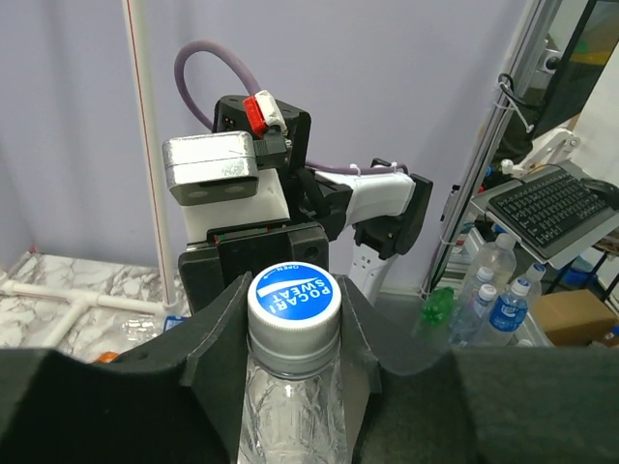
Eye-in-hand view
1. Would you say the blue label @ (295, 292) is wider than 5.1 centimeters? Yes or no?
No.
2. Which of these is closer to the viewer: the bottle @ (506, 314) or the blue label @ (295, 292)? Reply in plain English.
Between the bottle @ (506, 314) and the blue label @ (295, 292), the one closer to the camera is the blue label.
